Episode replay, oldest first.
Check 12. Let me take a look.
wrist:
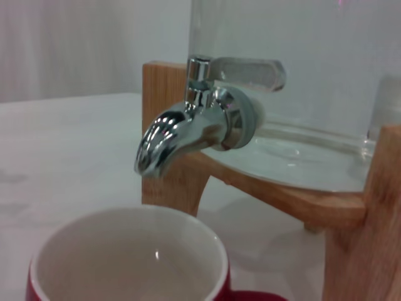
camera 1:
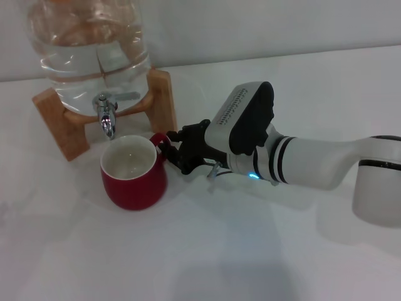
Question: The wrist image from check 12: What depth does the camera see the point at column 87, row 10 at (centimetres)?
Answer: 80.6cm

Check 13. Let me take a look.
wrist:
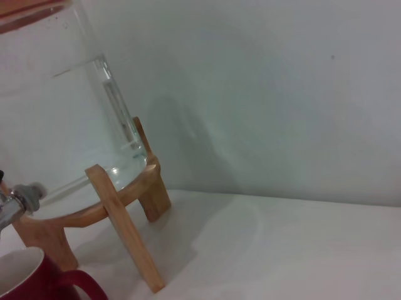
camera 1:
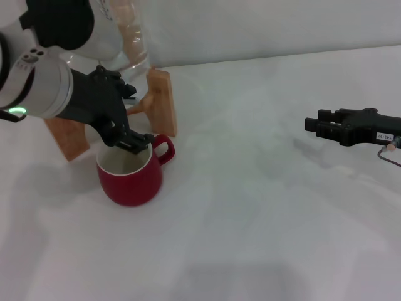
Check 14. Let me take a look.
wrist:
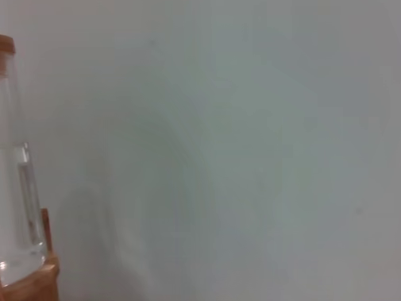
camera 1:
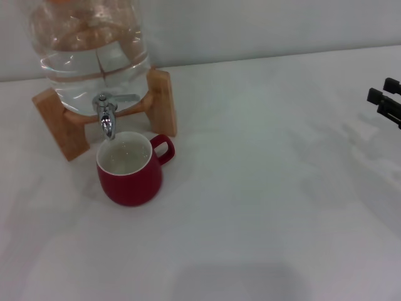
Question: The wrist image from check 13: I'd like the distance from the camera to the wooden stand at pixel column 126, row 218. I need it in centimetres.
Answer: 36.4cm

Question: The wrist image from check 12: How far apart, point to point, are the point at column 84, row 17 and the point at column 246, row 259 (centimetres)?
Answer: 70.2cm

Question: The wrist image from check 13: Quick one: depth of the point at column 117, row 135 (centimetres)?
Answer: 39.1cm

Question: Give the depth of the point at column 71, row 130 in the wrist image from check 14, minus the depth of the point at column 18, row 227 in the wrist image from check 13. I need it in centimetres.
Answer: 12.6cm

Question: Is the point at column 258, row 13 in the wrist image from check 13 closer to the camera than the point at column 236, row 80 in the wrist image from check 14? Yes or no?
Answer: yes

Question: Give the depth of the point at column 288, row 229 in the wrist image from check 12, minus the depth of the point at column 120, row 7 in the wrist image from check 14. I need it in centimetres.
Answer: -17.1cm

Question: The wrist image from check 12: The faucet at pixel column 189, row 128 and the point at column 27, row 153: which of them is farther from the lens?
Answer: the point at column 27, row 153

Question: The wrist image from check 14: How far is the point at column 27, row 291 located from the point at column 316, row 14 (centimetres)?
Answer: 35.2cm

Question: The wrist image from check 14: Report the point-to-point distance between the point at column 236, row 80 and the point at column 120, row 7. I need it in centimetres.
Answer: 15.7cm

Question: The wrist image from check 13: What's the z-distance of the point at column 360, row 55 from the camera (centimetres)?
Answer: 35.3cm

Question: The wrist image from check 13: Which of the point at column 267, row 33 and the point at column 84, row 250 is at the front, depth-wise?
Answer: the point at column 267, row 33

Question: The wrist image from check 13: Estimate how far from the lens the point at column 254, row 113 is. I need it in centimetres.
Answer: 45.1cm

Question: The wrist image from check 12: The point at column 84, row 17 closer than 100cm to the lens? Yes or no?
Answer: yes

